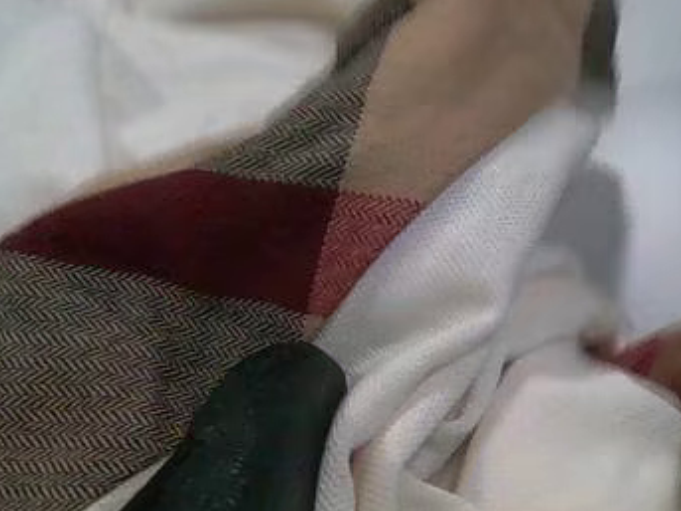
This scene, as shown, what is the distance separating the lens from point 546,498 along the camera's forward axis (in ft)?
0.303

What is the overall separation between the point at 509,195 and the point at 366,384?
1.36 inches

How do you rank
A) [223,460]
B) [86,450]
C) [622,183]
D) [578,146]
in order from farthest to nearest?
[622,183] > [578,146] > [86,450] > [223,460]

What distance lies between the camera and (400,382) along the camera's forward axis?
0.321 ft

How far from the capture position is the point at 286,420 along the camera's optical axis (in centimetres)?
8.1

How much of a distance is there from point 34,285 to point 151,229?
1.6 centimetres

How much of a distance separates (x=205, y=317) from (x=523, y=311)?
0.144ft

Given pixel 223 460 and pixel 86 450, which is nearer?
pixel 223 460

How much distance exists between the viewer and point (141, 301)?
10.5cm

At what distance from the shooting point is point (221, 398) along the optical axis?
8.7 cm

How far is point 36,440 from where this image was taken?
96 millimetres

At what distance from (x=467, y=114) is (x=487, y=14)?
0.017 m

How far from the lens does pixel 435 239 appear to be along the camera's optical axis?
0.107 meters

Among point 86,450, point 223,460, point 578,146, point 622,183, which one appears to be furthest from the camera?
point 622,183

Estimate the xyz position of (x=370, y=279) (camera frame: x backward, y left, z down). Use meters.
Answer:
(-0.105, -0.004, 0.003)

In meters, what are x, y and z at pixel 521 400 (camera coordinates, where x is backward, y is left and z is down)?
(-0.103, -0.023, 0.019)

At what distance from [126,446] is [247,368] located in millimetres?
17

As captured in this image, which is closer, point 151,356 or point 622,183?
point 151,356

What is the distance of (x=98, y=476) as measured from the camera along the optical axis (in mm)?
94

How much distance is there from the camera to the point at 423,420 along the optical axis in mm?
96

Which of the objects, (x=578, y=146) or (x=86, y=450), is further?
(x=578, y=146)

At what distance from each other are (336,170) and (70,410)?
43 mm

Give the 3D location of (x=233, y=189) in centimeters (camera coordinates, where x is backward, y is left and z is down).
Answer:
(-10.8, 1.3, -0.8)
